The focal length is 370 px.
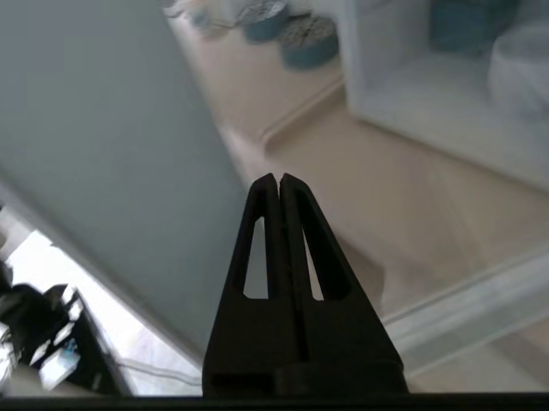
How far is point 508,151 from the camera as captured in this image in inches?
16.55

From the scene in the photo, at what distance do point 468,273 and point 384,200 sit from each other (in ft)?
0.439

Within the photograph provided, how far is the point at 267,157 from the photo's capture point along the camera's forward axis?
0.597m

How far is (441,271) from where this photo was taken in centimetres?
40.9

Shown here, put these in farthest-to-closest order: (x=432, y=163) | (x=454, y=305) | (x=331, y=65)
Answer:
(x=331, y=65) > (x=432, y=163) > (x=454, y=305)

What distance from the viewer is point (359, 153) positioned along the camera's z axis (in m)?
0.554

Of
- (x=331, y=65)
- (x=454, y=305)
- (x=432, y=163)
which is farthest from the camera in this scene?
(x=331, y=65)

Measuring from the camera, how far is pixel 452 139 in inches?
18.21

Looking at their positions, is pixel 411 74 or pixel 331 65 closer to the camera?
pixel 411 74

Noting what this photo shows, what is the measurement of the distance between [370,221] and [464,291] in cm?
13.1

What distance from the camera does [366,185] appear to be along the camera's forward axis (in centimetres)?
51.2

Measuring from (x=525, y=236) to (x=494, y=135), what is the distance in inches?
4.60

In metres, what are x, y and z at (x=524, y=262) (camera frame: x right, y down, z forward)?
(0.252, 0.057, 0.390)

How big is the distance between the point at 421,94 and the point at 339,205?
189 millimetres

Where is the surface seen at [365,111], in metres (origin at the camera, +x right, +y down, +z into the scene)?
(0.130, -0.138, 0.548)

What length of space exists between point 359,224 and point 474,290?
0.145 meters

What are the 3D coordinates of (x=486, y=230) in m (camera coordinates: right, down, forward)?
(0.232, 0.027, 0.423)

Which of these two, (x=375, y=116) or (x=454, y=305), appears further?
(x=375, y=116)

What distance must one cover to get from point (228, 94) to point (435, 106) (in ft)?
1.410

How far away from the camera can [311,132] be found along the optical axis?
2.025 ft

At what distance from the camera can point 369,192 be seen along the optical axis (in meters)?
0.504

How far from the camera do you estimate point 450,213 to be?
17.66 inches

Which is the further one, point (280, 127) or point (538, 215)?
point (280, 127)
